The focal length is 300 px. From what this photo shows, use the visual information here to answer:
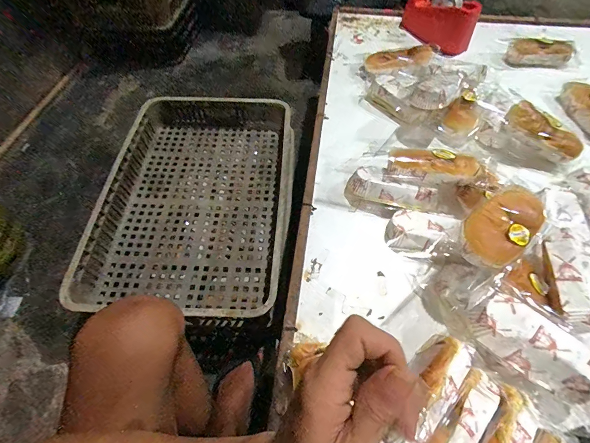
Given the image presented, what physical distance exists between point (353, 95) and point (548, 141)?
38.9 centimetres

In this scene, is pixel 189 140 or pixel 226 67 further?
pixel 226 67

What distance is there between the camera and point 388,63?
0.723m

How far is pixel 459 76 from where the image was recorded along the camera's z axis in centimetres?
64.1

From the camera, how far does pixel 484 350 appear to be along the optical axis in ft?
1.313

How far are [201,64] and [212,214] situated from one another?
69.8 centimetres

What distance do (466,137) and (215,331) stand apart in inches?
25.12

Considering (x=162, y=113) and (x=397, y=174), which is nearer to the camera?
(x=397, y=174)

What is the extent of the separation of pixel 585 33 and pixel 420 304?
38.53 inches

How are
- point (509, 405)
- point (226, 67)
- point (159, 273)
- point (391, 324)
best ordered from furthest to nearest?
1. point (226, 67)
2. point (159, 273)
3. point (391, 324)
4. point (509, 405)

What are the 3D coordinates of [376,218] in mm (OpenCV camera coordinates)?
(143, -5, 533)

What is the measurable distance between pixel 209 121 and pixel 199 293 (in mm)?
528

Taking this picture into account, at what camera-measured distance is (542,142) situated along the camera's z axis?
0.566m

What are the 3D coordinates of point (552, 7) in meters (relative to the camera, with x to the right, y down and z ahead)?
(0.737, -0.613, 0.874)

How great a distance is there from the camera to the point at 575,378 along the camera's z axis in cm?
34.6

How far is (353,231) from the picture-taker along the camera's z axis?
1.726 ft

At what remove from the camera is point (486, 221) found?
394mm

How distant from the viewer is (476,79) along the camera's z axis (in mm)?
662

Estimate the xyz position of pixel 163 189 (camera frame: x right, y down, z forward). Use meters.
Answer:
(-0.349, -0.083, 0.806)

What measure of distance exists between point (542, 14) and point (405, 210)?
0.874 meters

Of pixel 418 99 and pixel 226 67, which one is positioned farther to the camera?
pixel 226 67

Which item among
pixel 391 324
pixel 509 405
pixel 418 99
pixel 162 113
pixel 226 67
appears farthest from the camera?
pixel 226 67

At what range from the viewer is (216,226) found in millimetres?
751
